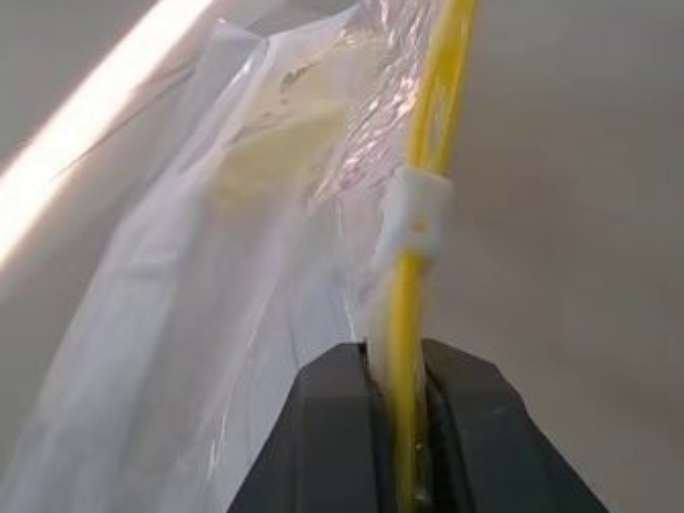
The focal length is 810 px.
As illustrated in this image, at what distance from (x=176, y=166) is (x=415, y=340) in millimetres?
178

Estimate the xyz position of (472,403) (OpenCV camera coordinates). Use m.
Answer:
(0.012, 0.014, 0.076)

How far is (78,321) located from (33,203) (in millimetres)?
64

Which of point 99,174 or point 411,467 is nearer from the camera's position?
point 411,467

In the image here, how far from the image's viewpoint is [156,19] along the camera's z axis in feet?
1.08

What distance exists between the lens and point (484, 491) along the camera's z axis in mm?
67

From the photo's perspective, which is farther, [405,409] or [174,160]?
[174,160]

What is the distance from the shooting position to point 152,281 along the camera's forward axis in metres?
0.21

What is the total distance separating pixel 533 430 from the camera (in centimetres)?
7.4

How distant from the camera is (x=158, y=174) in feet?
0.82

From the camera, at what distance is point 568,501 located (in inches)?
2.67

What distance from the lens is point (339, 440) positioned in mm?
72

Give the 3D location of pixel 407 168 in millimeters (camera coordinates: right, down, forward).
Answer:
(8, -10, 96)

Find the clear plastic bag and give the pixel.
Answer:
(231,340)

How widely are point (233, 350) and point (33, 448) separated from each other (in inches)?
2.07

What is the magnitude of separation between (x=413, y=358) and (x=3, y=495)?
0.13 metres

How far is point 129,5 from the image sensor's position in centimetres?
34.6
